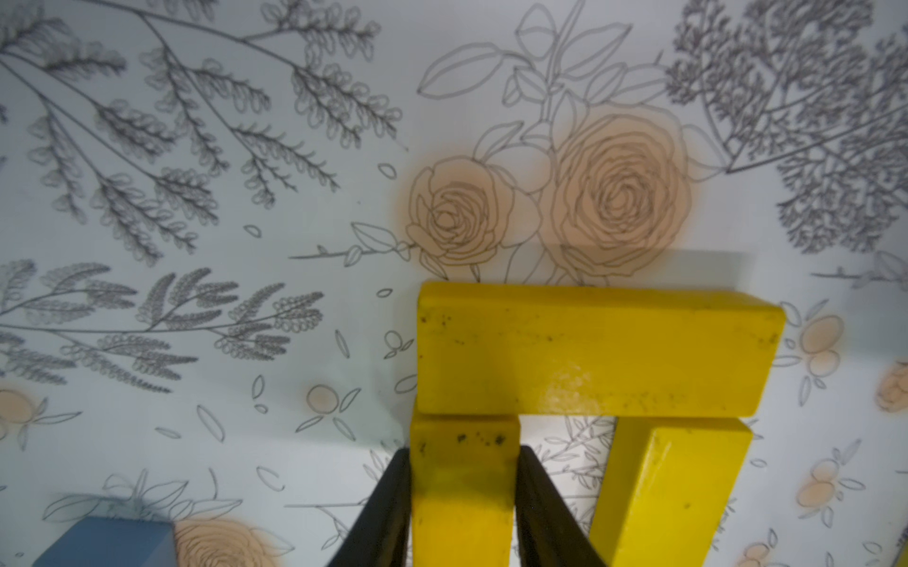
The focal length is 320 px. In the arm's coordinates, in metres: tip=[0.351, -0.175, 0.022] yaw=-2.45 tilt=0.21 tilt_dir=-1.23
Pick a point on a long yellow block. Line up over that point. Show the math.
Long yellow block: at (465, 451)
Where the gripper would land: (458, 462)
Offset right in the image ≈ 0.001 m
Offset up in the image ≈ 0.011 m
Image right, in the arm's axes = (cos(yaw), sin(yaw)) = (cos(-2.45), sin(-2.45)) = (-0.770, -0.638)
Image up, in the arm's axes = (-sin(yaw), cos(yaw)) = (0.638, -0.770)
Move = offset right × image right + offset up × image up = 0.001 × (-0.770, -0.638) + 0.011 × (0.638, -0.770) = (0.006, -0.009) m
Target = tip + move = (0.351, -0.175) + (0.006, -0.009) = (0.357, -0.184) m
Distance to move = √(0.006² + (-0.009)²) = 0.011 m
Lined up already (within 0.02 m)? 0.011 < 0.02, so yes
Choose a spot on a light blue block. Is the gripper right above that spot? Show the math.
Light blue block: at (102, 542)
Where the gripper would land: (458, 462)
Offset right in the image ≈ -0.111 m
Offset up in the image ≈ -0.025 m
Image right, in the arm's axes = (cos(yaw), sin(yaw)) = (cos(-2.45), sin(-2.45)) = (-0.770, -0.638)
Image up, in the arm's axes = (-sin(yaw), cos(yaw)) = (0.638, -0.770)
Move = offset right × image right + offset up × image up = -0.111 × (-0.770, -0.638) + (-0.025) × (0.638, -0.770) = (0.070, 0.090) m
Target = tip + move = (0.351, -0.175) + (0.070, 0.090) = (0.421, -0.085) m
Distance to move = √(0.070² + 0.090²) = 0.114 m
Lined up (within 0.02 m)? 0.114 ≥ 0.02, so no
